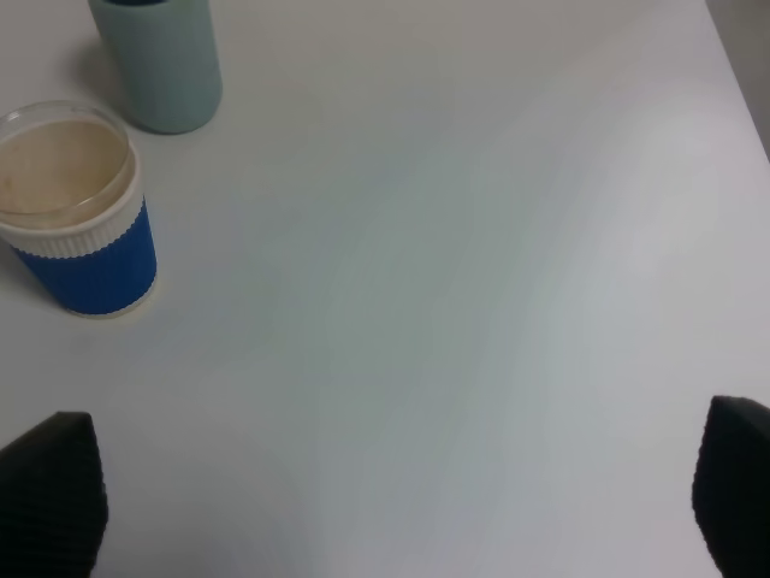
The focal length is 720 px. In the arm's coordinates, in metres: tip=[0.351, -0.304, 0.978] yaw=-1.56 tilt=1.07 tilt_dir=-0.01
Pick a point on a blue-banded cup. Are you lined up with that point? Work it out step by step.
Blue-banded cup: at (78, 210)
Where the gripper would land if it went straight down: below the image
Error right in the image ≈ -0.130 m
Error up in the image ≈ 0.174 m
Image right, in the arm's axes = (cos(yaw), sin(yaw)) = (cos(-1.56), sin(-1.56)) = (0.011, -1.000)
Image up, in the arm's axes = (-sin(yaw), cos(yaw)) = (1.000, 0.011)
Move = error right × image right + error up × image up = -0.130 × (0.011, -1.000) + 0.174 × (1.000, 0.011) = (0.173, 0.132) m
New position = tip + move = (0.351, -0.304) + (0.173, 0.132) = (0.524, -0.172) m
Distance to move = √(0.173² + 0.132²) = 0.218 m
Lined up (within 0.02 m)? 0.218 ≥ 0.02, so no
